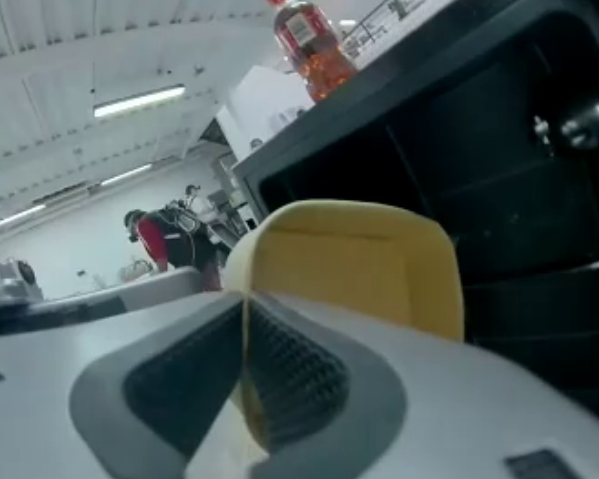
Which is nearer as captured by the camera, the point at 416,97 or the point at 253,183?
the point at 416,97

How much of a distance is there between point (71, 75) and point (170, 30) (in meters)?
1.069

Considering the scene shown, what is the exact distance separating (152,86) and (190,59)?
2.039ft

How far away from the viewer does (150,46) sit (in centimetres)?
196.2

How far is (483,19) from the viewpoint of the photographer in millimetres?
104

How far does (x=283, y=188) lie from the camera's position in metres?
0.327

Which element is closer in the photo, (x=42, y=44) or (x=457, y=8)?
(x=457, y=8)

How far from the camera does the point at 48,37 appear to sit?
3.727 ft

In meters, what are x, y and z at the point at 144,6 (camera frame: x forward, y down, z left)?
(1.447, -1.830, 1.219)

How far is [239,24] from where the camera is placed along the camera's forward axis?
2305 mm

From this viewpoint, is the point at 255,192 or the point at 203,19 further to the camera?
the point at 203,19

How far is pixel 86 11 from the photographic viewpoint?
1153 mm

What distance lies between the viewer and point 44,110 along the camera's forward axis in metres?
1.864

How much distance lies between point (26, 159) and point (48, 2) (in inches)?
93.05

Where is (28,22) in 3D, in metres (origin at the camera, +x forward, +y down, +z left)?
(0.903, -1.353, 1.838)

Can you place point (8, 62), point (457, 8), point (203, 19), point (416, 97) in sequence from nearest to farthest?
point (457, 8)
point (416, 97)
point (8, 62)
point (203, 19)

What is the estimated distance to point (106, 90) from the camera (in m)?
2.231

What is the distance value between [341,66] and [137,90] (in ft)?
11.315

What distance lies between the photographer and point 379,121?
189 mm

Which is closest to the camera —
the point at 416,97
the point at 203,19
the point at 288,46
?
the point at 416,97

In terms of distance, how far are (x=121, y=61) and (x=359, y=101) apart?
2953 millimetres

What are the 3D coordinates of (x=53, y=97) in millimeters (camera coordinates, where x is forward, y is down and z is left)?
(1783, -1255, 2415)

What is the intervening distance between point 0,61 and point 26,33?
0.335m
